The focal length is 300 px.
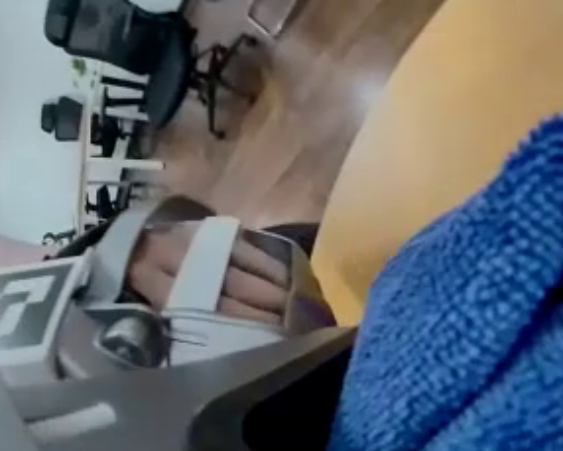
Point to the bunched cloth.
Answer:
(548, 300)

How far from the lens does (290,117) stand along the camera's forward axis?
55.53 inches

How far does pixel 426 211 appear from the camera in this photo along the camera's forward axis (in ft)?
0.585

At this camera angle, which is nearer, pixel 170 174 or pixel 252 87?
pixel 252 87

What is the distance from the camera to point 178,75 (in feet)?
4.738

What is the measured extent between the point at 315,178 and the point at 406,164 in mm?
1122

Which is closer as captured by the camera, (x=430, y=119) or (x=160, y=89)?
(x=430, y=119)

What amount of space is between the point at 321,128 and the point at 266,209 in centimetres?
51.9

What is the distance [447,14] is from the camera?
148 mm

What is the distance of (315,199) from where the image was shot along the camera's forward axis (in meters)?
1.302

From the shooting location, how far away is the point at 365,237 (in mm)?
221

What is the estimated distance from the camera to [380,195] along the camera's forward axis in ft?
0.677

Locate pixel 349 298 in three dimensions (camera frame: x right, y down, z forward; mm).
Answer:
(52, 60, 238)

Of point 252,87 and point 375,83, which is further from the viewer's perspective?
point 252,87

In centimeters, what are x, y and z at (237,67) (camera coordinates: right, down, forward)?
(-32.7, -96.8, 179.1)

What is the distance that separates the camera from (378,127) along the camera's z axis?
0.203 metres

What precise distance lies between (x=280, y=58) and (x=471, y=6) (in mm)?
1537

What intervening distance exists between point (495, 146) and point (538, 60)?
0.198ft
